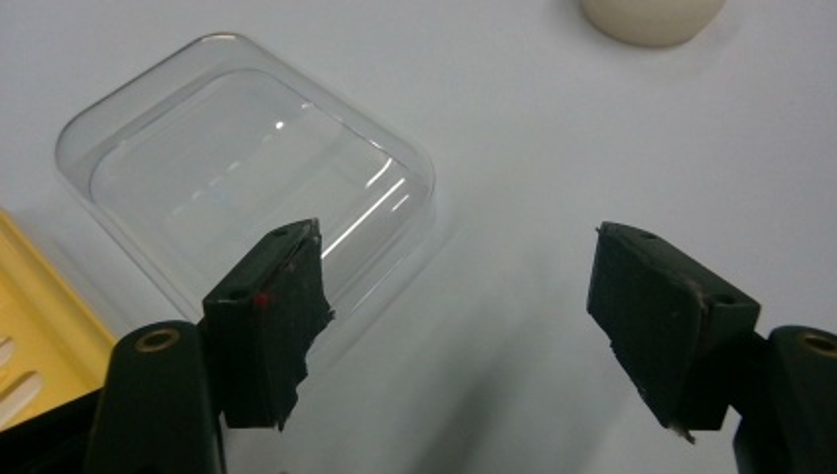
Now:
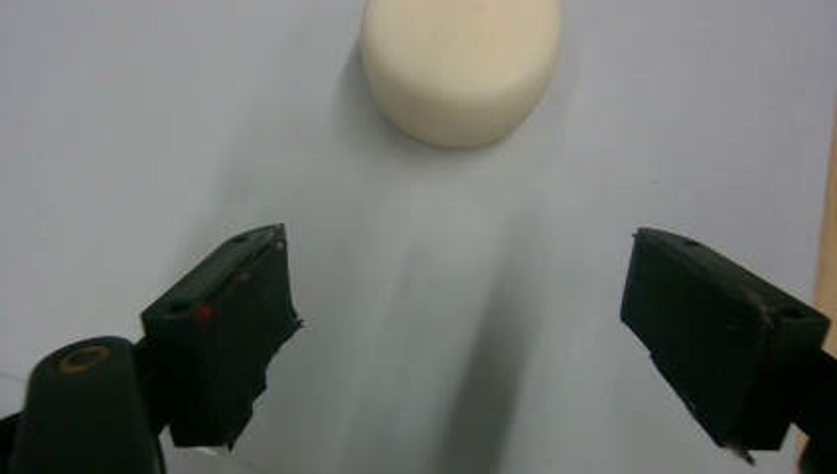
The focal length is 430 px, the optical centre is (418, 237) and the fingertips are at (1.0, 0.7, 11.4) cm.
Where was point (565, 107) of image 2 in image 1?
[725, 43]
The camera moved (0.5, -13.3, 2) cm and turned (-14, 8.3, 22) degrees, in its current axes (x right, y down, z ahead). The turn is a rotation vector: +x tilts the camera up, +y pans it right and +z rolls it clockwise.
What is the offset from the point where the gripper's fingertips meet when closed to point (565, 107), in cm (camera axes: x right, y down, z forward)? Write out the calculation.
In image 1: (725, 43)
Lens distortion: small
With the camera's turn undone = (725, 43) rotated by (14, -8.3, -22) degrees = (565, -184)
Shift in y = -184 - 107 = -291 px
Pixels from centre = -184 - 237 = -421 px
Depth = (focal length * move down - pixels from centre * move ahead) / shift = (430 * (-13.3) - (-421) * 2) / (-291) = (-5719 - (-842)) / (-291) = -4877 / (-291) = 16.8 cm
Right of the camera = (x - centre x) * depth / focal length = (565 - 418) * 16.8 / 430 = 5.7 cm
Down from the camera = (y - centre y) * depth / focal length = (107 - 237) * 16.8 / 430 = -5.1 cm
Offset = (right, down, depth) - fingertips = (5.7, -5.1, 16.8) - (1.0, 0.7, 11.4) = (4.7, -5.8, 5.4) cm
Between the fingers? no
